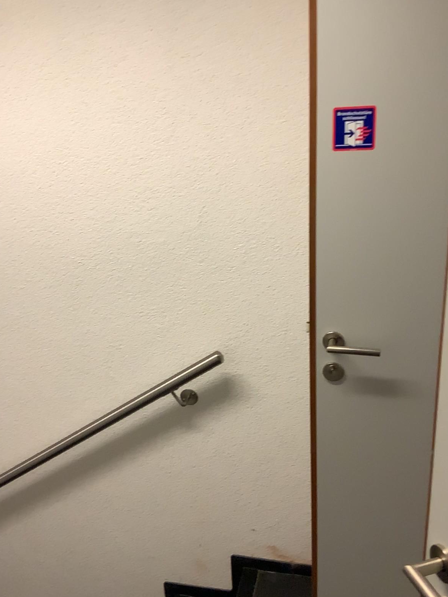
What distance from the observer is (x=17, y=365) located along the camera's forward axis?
2.09 metres

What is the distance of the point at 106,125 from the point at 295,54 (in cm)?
56

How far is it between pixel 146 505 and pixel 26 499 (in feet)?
1.60

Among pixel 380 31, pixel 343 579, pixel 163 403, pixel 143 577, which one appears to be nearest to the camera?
pixel 380 31

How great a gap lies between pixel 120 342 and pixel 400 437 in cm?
91

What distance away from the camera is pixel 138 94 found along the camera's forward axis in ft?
5.52

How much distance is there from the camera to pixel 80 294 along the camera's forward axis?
194cm

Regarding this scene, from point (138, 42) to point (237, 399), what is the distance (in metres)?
1.10

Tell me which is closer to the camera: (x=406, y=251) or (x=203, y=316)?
(x=406, y=251)

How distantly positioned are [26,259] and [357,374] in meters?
1.10

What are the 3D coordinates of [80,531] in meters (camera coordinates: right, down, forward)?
(-0.55, 0.89, 2.30)

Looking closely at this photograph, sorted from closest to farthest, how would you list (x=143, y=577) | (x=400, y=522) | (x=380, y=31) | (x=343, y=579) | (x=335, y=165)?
1. (x=380, y=31)
2. (x=335, y=165)
3. (x=400, y=522)
4. (x=343, y=579)
5. (x=143, y=577)

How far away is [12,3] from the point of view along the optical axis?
1.67m

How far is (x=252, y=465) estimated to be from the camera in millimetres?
2025

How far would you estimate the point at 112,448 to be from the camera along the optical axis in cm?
213

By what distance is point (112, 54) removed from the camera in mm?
1657

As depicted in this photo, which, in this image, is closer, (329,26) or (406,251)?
(329,26)

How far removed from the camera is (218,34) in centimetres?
158

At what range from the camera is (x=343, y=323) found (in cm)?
149

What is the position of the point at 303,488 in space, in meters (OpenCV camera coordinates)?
(0.25, 0.60, 1.92)

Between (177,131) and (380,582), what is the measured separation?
1.41 meters

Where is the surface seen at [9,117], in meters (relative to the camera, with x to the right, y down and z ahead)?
(-0.63, -0.53, 1.78)

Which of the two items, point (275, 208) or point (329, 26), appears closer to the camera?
point (329, 26)
